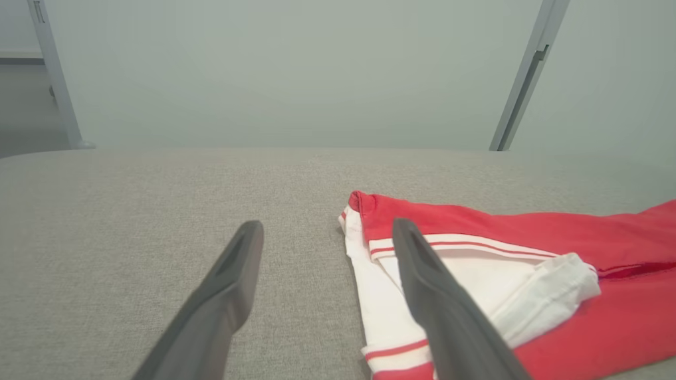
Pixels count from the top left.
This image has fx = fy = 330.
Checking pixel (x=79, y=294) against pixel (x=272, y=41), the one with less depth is pixel (x=79, y=294).
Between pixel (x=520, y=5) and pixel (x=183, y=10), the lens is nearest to pixel (x=183, y=10).
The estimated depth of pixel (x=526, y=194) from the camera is 369 mm.
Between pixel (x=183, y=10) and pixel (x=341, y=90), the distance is 332 mm.
